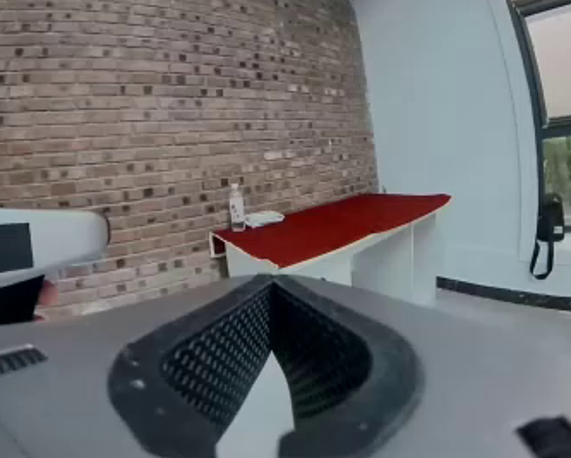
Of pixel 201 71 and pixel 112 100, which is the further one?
pixel 201 71

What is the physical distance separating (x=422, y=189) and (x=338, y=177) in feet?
2.078

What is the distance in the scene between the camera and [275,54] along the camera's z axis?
1311 millimetres

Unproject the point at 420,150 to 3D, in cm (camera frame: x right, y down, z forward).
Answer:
(98.0, -51.9, 168.2)

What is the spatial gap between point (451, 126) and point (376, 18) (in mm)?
1075

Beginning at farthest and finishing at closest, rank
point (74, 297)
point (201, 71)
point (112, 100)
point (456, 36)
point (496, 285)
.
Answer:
point (496, 285) → point (456, 36) → point (201, 71) → point (74, 297) → point (112, 100)

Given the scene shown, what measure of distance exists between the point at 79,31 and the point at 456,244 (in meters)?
2.499

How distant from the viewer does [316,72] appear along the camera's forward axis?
1.521 metres

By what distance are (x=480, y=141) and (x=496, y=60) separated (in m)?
0.508

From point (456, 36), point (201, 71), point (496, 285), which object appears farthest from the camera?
point (496, 285)

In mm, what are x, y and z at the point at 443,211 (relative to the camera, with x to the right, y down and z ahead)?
(1099, -71, 1688)

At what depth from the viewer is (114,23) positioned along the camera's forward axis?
0.787 meters

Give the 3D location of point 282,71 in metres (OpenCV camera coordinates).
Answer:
(-0.014, -0.945, 1.365)

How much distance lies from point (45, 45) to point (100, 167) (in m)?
0.604

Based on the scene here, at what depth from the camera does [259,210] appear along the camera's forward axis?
1445mm

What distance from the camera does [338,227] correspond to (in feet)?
3.781

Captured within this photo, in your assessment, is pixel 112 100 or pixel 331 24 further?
pixel 331 24

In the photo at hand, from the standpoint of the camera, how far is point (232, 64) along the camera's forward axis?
1.175 meters

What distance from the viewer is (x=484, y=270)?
1557 mm

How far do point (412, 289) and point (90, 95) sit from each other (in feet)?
6.201

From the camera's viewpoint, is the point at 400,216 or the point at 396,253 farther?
the point at 396,253

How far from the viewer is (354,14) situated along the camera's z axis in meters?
1.673

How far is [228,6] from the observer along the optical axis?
107.7 centimetres
